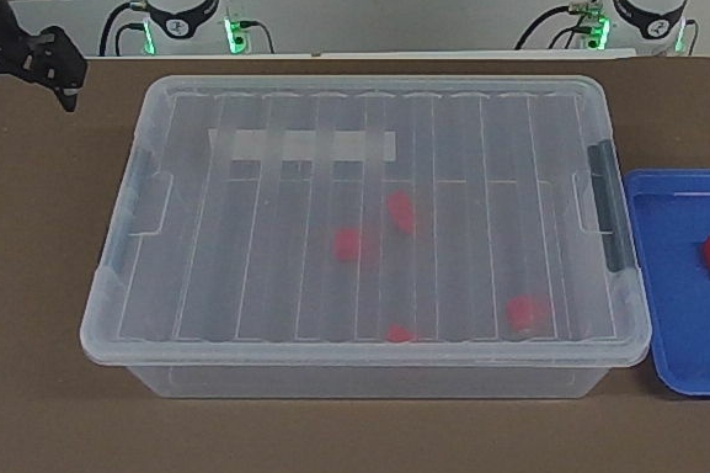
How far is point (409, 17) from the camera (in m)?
1.981
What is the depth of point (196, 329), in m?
0.763
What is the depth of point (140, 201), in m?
0.859
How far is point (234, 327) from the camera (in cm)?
76.6
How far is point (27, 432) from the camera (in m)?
0.879
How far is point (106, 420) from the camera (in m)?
0.886
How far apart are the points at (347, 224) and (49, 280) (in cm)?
43.8
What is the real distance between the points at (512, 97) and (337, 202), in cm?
27.5
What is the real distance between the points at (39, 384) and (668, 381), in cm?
75.7
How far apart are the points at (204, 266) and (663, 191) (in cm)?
64.6
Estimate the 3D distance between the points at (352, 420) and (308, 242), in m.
0.229
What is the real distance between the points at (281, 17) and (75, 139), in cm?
91.6
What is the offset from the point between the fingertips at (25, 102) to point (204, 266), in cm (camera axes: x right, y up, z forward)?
16.7, -16.9, 4.8
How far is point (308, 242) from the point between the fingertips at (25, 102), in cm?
31.7
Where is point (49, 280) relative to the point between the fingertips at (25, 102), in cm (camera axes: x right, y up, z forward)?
-8.9, -20.2, 23.4
